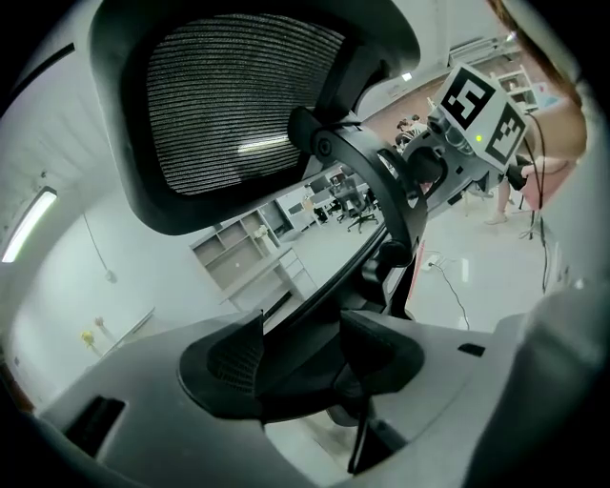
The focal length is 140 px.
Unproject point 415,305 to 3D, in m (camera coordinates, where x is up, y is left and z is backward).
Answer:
(-0.499, -0.871, -0.925)

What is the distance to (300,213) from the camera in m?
4.890

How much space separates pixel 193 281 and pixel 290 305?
119.9 cm

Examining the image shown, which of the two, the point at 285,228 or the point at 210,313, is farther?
the point at 285,228

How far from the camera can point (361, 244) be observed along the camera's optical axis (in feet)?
7.329

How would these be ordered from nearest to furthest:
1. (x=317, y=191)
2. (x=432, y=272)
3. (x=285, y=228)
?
(x=432, y=272), (x=317, y=191), (x=285, y=228)

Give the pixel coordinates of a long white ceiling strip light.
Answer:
(28, 224)

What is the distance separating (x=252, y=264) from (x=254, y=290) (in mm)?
312

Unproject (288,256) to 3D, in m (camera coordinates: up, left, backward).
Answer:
(-0.155, 0.182, -1.553)

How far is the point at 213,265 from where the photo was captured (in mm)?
1433

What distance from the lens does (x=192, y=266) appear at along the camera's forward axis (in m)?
1.287

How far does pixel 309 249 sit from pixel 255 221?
175.5 centimetres

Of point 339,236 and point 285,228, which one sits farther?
point 285,228

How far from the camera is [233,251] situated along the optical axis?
5.178 ft

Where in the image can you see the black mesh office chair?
[239,106]

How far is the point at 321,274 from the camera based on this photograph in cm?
210.1

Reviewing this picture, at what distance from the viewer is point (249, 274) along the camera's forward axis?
1.470m

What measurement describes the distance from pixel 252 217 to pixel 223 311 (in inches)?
45.47

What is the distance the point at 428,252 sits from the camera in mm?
1289
